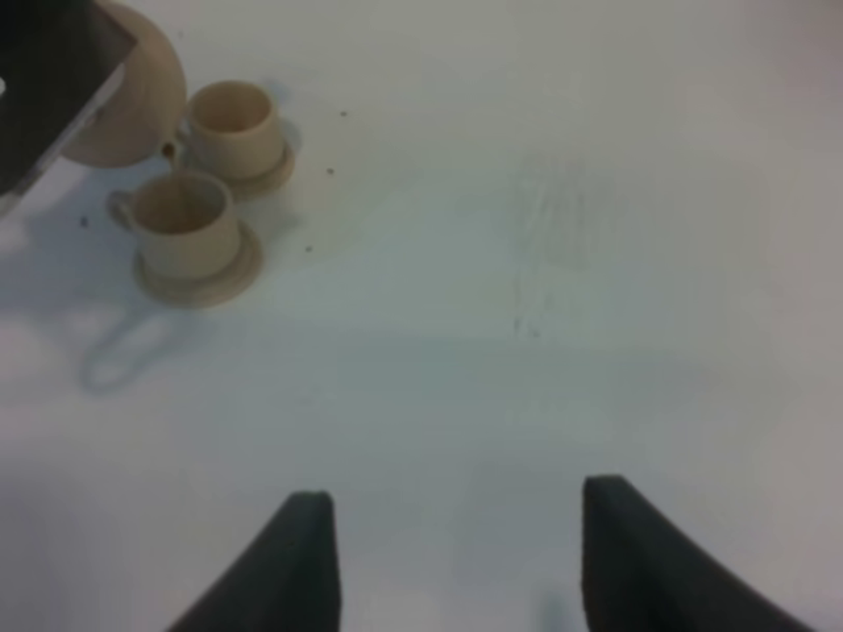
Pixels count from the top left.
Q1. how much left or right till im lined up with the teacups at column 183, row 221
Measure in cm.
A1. Left 13.1 cm

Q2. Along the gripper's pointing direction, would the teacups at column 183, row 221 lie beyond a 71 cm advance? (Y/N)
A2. N

